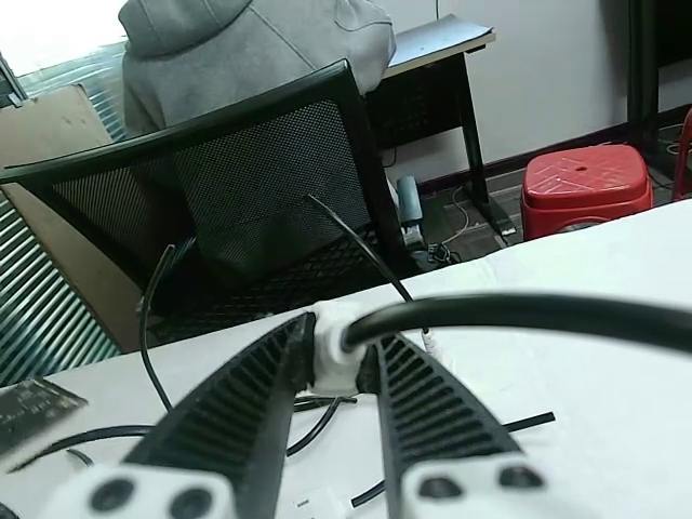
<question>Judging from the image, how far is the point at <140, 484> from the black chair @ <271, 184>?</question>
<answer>Around 590 mm</answer>
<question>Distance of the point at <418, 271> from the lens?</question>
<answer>Around 783 mm</answer>
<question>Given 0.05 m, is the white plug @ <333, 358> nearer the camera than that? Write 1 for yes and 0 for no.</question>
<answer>0</answer>
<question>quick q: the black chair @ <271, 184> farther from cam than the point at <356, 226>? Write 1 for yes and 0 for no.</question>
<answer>0</answer>
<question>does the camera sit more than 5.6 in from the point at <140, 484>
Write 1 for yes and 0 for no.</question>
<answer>0</answer>
